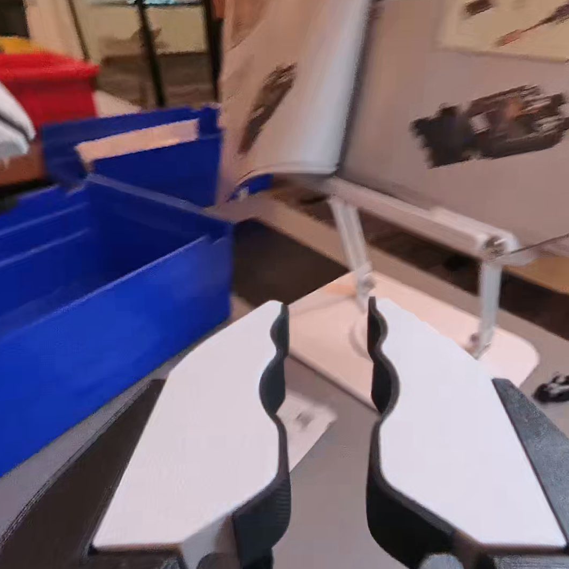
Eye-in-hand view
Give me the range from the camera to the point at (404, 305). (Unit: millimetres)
about 444 millimetres

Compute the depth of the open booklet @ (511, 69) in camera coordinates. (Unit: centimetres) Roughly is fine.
about 21 centimetres

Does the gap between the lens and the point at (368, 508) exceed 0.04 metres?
yes

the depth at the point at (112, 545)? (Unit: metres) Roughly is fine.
about 0.06 metres

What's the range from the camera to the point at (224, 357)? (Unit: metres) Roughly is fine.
about 0.10 metres

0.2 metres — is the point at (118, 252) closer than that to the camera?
no

